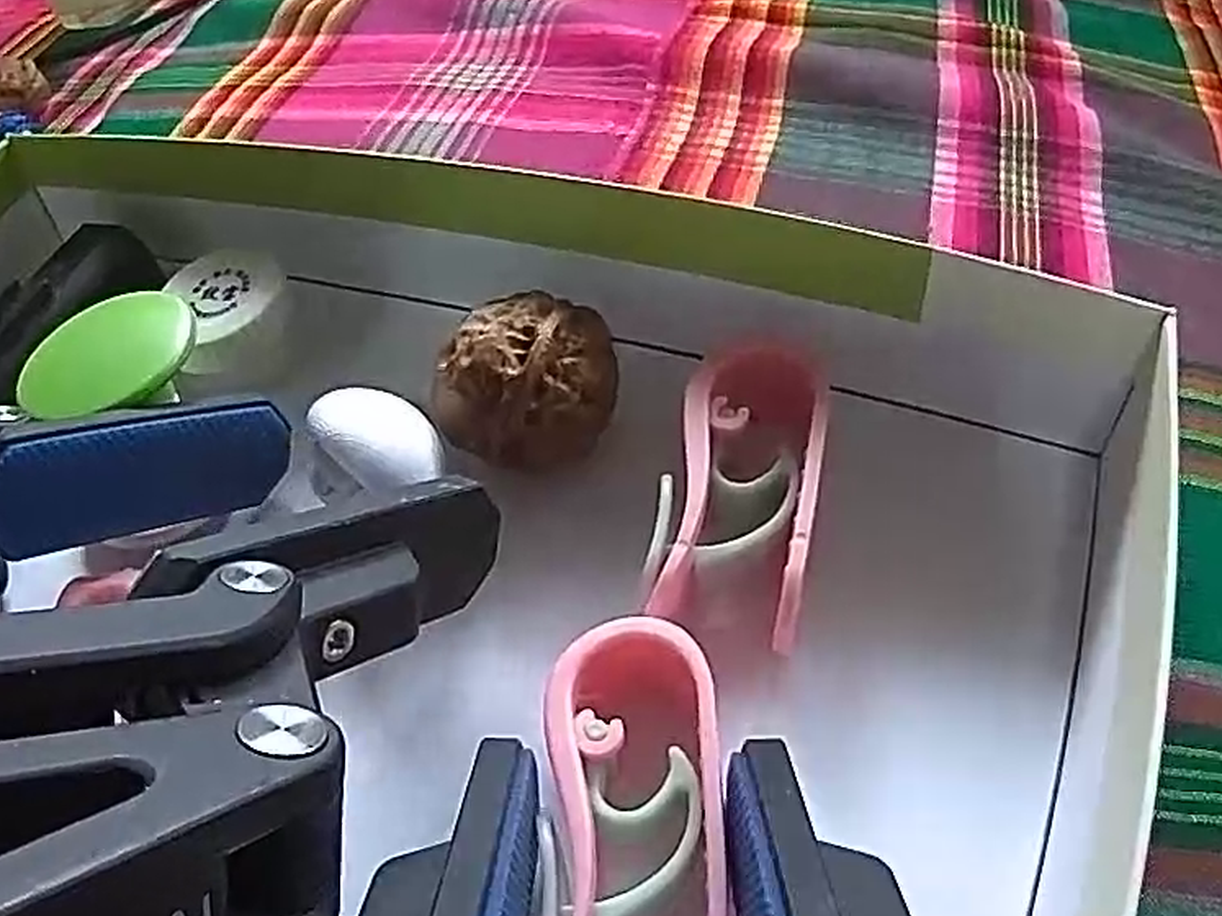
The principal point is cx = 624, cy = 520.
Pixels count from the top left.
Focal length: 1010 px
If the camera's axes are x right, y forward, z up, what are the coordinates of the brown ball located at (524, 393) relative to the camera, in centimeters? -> (-1.4, 14.7, 1.9)
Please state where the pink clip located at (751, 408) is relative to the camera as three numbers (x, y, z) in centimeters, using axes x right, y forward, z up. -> (2.0, 14.8, 1.7)
